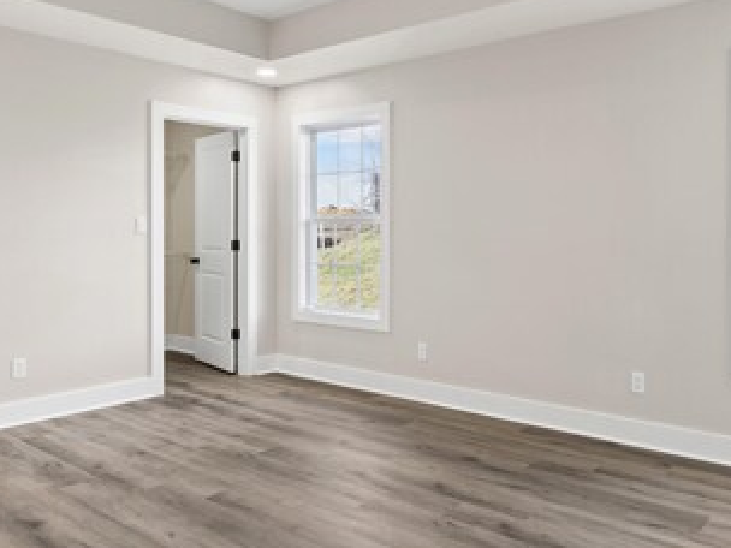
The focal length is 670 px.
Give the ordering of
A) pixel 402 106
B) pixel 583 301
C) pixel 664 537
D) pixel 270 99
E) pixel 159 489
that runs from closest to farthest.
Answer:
pixel 664 537, pixel 159 489, pixel 583 301, pixel 402 106, pixel 270 99

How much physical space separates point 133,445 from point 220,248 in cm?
243

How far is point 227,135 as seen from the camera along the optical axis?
6.00 meters

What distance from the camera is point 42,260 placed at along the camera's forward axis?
468 cm

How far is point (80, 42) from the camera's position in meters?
4.70

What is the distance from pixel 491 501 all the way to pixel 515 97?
8.64 feet

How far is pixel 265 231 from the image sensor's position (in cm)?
608

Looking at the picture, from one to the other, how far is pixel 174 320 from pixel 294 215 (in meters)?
2.24

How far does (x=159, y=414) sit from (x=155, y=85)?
248 centimetres

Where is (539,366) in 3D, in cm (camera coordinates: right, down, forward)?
(117, 60, 444)

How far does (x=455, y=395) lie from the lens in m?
4.90

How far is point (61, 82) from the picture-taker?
466cm

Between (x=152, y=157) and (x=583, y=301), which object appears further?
(x=152, y=157)

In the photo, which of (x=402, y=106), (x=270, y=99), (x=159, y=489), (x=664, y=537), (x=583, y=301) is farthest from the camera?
(x=270, y=99)

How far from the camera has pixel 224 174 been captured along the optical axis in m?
6.08

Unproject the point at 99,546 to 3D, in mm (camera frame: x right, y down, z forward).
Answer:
(-1076, 1102, 2849)

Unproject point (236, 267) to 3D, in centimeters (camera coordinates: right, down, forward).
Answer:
(-114, -7, 605)

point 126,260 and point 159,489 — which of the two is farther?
point 126,260

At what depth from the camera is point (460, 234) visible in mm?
4823

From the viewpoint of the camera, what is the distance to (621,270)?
4018mm

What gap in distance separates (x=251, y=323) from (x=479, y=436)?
101 inches

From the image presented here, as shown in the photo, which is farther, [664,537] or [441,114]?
[441,114]

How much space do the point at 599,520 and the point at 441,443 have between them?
125cm
